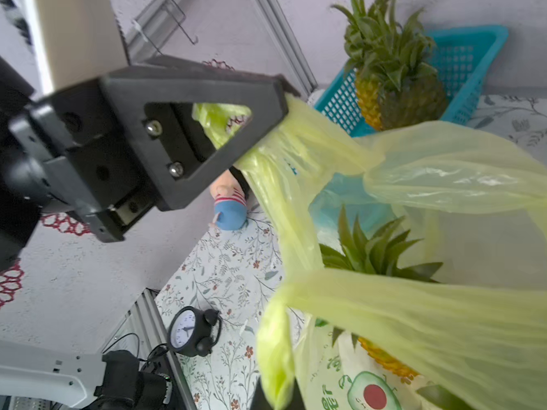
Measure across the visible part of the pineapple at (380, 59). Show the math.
Actual size ≈ 13.8 cm
Opposite edges: (346, 68), (434, 47)
Size in the image = √((434 − 346)² + (68 − 47)²) = 90 px
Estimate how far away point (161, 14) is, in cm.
56.1
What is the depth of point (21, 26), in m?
0.14
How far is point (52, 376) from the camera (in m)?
0.38
